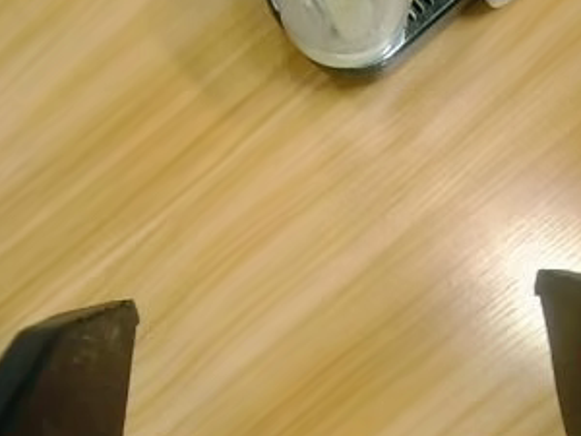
Quick one: depth of the point at <219, 415>, in m? Digits only.
0.295

Need depth of the point at <239, 318> from the camera. Use m. Digits only.
0.307

Compute the depth of the point at <229, 171> in camera coordinates. Use m. Digits only.
0.325

